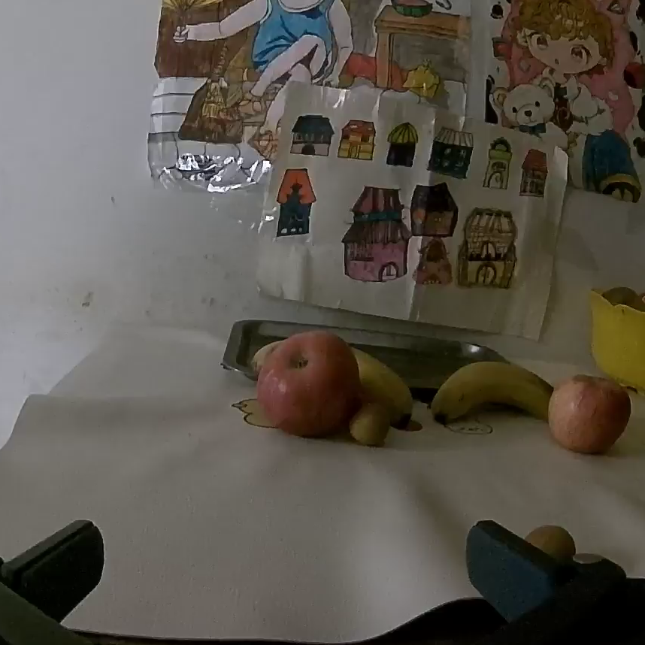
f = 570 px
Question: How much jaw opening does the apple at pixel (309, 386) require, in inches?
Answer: Approximately 3 in.

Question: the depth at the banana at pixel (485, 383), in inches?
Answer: Approximately 18 in.

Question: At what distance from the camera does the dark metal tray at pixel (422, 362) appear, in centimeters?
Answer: Approximately 62 cm.

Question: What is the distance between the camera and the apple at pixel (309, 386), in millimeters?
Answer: Approximately 355 mm.

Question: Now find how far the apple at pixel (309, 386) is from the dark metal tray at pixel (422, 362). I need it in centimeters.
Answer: Approximately 30 cm.

